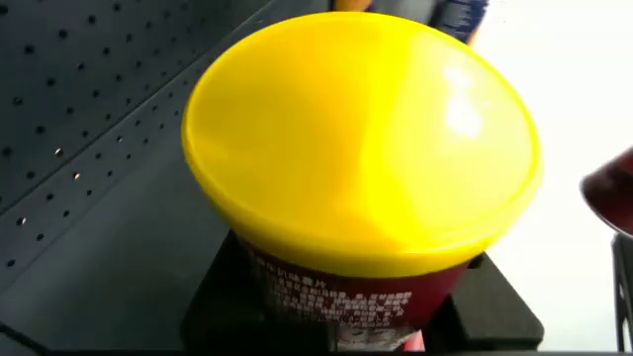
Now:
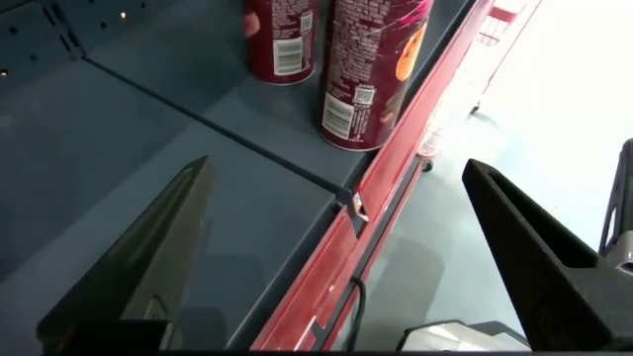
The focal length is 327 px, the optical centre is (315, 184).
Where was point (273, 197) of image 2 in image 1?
out of view
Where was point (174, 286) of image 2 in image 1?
on the gripper
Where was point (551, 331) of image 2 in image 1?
on the gripper
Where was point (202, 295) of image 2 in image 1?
out of view
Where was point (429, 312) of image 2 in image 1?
out of view
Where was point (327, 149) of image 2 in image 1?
out of view
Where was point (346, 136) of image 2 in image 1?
out of view
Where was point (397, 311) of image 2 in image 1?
out of view
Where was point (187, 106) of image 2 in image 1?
out of view
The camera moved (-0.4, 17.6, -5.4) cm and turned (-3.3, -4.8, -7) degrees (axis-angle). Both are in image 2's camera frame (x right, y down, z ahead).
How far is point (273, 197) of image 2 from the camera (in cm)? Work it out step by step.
In image 1: out of view, so can't triangulate
Depth ≈ 23.7 cm
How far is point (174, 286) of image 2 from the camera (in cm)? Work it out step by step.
In image 1: it moves with the camera, so can't triangulate
Depth ≈ 8.9 cm
